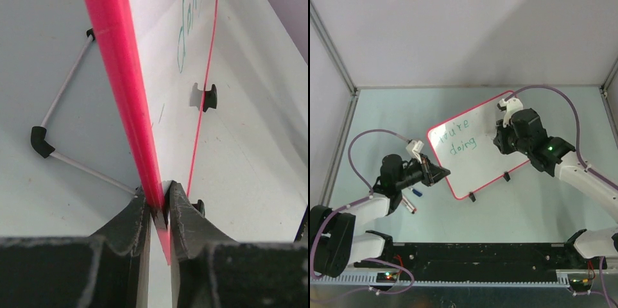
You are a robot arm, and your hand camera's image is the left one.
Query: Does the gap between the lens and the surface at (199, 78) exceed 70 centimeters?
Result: no
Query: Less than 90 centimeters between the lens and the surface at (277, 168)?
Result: yes
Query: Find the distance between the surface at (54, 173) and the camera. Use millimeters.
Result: 222 millimeters
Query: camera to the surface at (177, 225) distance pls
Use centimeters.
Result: 8.7 centimeters
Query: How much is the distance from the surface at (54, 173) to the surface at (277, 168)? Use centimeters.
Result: 33.6 centimeters
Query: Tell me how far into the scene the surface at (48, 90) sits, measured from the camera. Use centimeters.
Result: 24.2 centimeters
